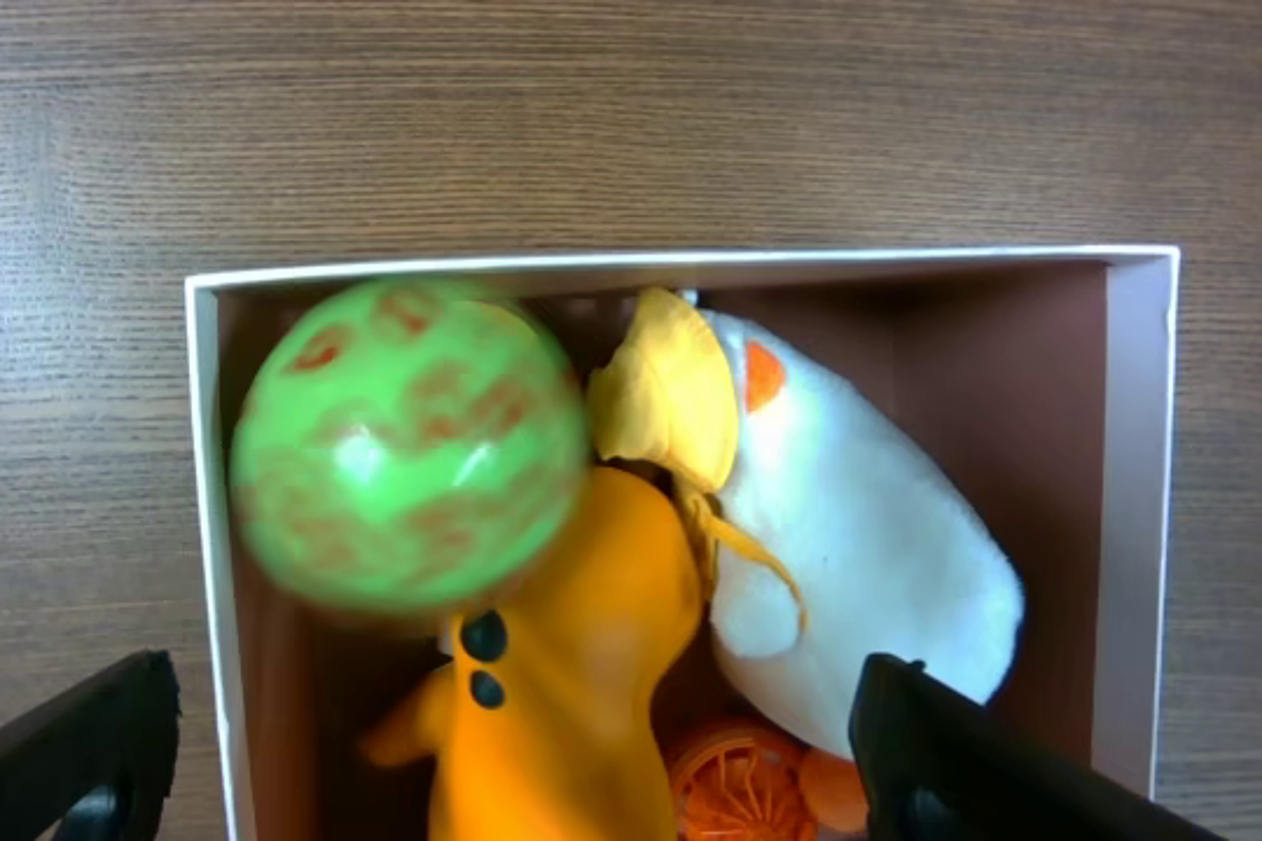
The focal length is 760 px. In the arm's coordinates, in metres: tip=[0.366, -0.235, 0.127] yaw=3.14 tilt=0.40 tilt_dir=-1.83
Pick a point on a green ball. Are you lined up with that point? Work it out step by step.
Green ball: pixel (407, 463)
Going straight down, the gripper lands at: (487, 576)
Gap right in the picture: about -0.015 m
Gap up in the picture: about 0.024 m
Picture right, in the arm's axes = (cos(yaw), sin(yaw)) = (cos(3.14), sin(3.14)) = (-1.000, 0.002)
Picture up, in the arm's axes = (-sin(yaw), cos(yaw)) = (-0.002, -1.000)
Move = gap right * picture right + gap up * picture up = -0.015 * (-1.000, 0.002) + 0.024 * (-0.002, -1.000) = (0.015, -0.024) m
Target = tip + move = (0.366, -0.235) + (0.015, -0.024) = (0.381, -0.259) m
Distance to move = sqrt(0.015^2 + (-0.024)^2) = 0.028 m
Lined up (within 0.02 m)? 0.028 >= 0.02, so no
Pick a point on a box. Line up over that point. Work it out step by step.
Box: pixel (1003, 342)
Going straight down, the gripper lands at: (487, 576)
Gap right in the picture: about 0.133 m
Gap up in the picture: about 0.049 m
Picture right, in the arm's axes = (cos(yaw), sin(yaw)) = (cos(3.14), sin(3.14)) = (-1.000, 0.002)
Picture up, in the arm's axes = (-sin(yaw), cos(yaw)) = (-0.002, -1.000)
Move = gap right * picture right + gap up * picture up = 0.133 * (-1.000, 0.002) + 0.049 * (-0.002, -1.000) = (-0.133, -0.049) m
Target = tip + move = (0.366, -0.235) + (-0.133, -0.049) = (0.233, -0.284) m
Distance to move = sqrt((-0.133)^2 + (-0.049)^2) = 0.142 m
Lined up before moving (within 0.02 m)? 0.142 >= 0.02, so no
